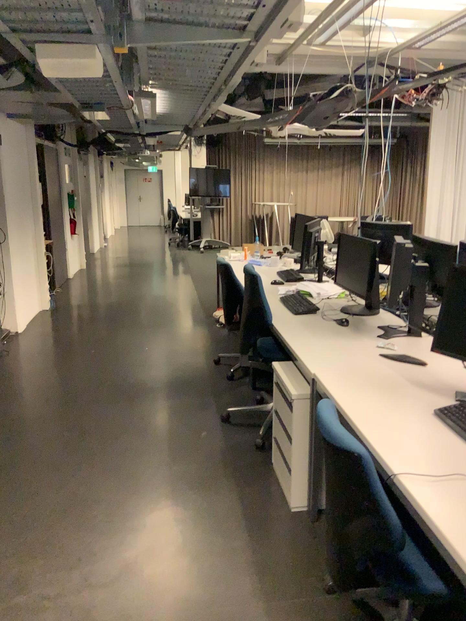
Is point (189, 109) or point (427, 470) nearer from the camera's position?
point (427, 470)

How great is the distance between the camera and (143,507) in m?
2.50

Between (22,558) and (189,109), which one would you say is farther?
(189,109)

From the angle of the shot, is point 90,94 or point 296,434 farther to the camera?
point 90,94

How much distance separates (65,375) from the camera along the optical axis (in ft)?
13.8

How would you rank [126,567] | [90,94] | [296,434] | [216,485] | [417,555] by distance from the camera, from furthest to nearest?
1. [90,94]
2. [216,485]
3. [296,434]
4. [126,567]
5. [417,555]

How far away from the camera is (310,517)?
8.03ft

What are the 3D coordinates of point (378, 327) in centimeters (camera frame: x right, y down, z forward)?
(83, 14, 293)

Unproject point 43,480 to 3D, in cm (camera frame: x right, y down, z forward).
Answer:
(-99, 93, 271)

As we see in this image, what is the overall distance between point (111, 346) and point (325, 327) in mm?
2624

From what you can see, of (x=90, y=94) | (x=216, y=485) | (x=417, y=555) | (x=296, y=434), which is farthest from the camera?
(x=90, y=94)

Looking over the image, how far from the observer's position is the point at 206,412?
3.54 metres

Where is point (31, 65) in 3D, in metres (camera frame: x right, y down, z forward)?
(-0.87, -1.03, 2.23)

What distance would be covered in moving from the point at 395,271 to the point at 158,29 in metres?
1.75

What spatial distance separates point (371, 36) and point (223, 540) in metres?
2.97

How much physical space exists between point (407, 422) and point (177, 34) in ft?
5.75

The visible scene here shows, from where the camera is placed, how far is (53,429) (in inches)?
129

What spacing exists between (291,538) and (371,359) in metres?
0.89

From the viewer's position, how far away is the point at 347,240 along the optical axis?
10.7 ft

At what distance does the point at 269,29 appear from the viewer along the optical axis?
2031 mm

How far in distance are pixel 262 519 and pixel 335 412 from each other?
1.02m

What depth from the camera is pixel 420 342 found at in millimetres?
2658

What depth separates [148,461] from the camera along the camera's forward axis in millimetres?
2910
